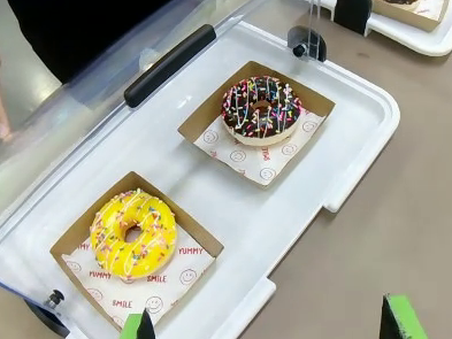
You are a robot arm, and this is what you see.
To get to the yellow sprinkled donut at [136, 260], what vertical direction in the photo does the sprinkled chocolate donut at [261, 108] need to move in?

down

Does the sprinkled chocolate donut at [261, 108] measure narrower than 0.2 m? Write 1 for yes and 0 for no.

1

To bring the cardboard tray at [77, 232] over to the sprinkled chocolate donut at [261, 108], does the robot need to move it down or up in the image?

up

